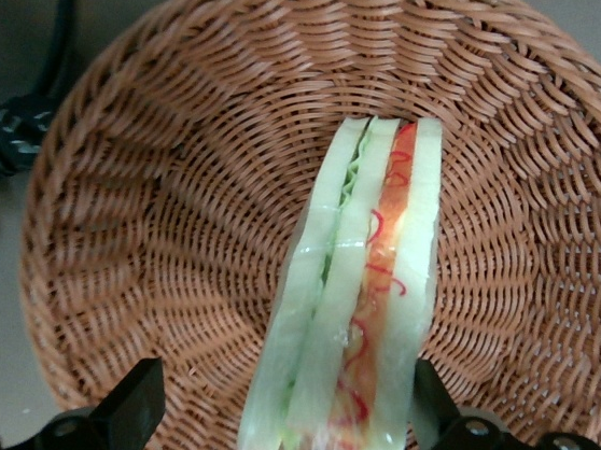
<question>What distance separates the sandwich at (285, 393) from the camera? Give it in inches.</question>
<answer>5.4 in</answer>
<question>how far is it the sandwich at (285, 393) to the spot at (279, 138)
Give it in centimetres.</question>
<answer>12.8 cm</answer>
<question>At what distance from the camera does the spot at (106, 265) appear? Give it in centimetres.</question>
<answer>22.0 cm</answer>
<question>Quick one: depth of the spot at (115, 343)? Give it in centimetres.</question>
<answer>22.6 cm</answer>
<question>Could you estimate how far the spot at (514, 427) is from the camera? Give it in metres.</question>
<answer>0.217 m</answer>
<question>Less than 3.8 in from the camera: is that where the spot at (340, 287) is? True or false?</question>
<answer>false</answer>
